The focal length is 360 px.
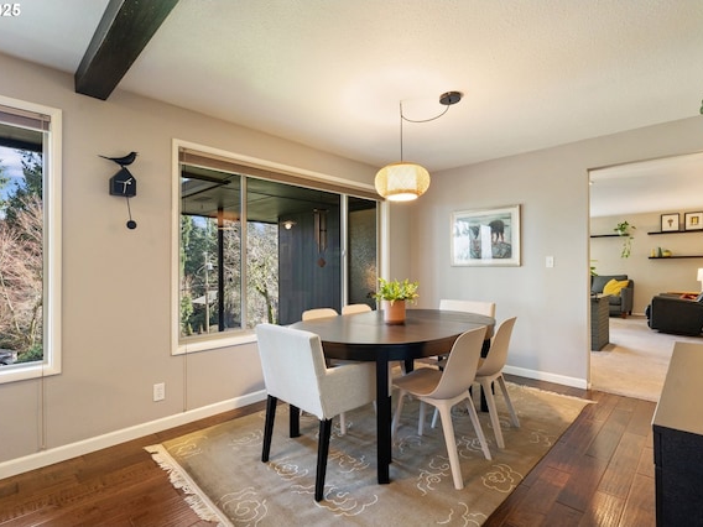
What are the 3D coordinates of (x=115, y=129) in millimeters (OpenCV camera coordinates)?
(-1552, -886, 2397)

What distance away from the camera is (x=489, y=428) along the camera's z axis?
2475mm

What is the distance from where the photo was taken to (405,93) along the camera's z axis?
2446 mm

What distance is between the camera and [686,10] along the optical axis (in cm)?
163

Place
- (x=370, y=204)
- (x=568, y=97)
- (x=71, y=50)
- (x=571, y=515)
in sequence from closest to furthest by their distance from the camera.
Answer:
(x=571, y=515) → (x=71, y=50) → (x=568, y=97) → (x=370, y=204)

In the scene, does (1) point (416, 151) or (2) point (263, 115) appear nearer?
(2) point (263, 115)

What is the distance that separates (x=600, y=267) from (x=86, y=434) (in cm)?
1024

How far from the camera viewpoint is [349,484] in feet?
6.21

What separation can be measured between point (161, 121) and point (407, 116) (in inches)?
72.3

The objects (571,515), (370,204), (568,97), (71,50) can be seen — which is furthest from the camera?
(370,204)

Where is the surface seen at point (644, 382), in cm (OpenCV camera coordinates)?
(285, 116, 341)

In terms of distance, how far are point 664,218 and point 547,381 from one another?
6791 mm

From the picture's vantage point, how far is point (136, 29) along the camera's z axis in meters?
1.63

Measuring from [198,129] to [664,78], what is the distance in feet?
10.6

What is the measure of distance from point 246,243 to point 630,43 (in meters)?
2.89

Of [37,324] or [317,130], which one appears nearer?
[37,324]

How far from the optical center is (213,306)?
3.00 meters

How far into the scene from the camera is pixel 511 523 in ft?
5.17

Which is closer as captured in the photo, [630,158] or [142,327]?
[142,327]

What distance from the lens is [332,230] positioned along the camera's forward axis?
13.5ft

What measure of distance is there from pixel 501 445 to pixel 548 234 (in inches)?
88.7

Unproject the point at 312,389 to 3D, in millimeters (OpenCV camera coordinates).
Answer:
(-192, 623, 1780)

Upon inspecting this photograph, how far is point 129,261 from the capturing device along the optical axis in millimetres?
2455
